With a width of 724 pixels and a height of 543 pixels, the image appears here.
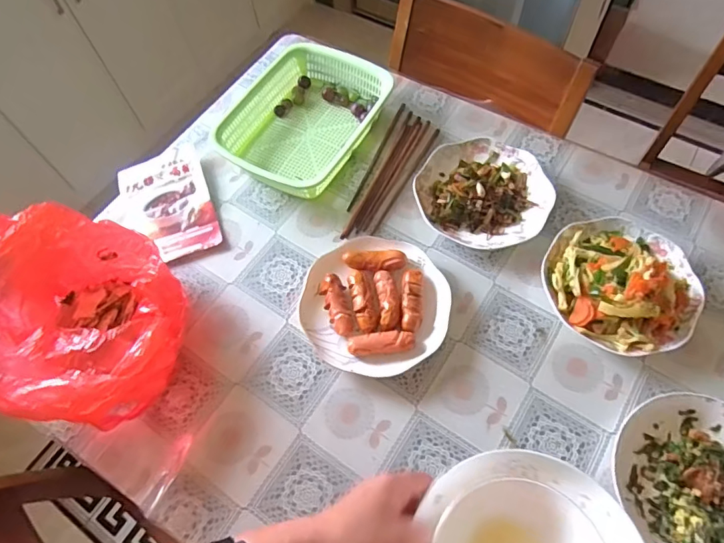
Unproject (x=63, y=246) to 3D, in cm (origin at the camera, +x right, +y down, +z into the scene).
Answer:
(-40.9, -3.4, 65.4)

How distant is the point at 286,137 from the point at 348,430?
0.51 meters

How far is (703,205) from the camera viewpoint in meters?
0.74

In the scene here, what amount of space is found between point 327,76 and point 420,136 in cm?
21.4

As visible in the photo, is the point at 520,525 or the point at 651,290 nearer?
the point at 520,525

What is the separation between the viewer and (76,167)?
1642 millimetres

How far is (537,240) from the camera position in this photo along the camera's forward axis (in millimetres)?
705

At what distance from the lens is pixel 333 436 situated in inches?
23.77

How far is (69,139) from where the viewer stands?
1.58 m

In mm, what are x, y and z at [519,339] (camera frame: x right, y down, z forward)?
(215, 93, 651)

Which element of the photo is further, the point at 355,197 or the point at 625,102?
the point at 625,102

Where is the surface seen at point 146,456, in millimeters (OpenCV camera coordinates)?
(-275, 236, 608)

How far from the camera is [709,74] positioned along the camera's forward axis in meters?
1.02

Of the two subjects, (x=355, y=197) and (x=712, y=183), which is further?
(x=712, y=183)

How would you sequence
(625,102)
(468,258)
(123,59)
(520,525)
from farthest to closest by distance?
(625,102) > (123,59) > (468,258) > (520,525)

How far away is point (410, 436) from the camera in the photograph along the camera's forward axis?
23.60 inches

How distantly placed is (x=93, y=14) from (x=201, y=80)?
51.3cm

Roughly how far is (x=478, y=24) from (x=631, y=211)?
16.75 inches

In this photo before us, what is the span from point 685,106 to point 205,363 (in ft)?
3.76

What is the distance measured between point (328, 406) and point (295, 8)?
6.907ft

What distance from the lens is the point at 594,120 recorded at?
71.37 inches

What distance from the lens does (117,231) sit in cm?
66.9

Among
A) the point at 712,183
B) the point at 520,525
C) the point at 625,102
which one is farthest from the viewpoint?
the point at 625,102
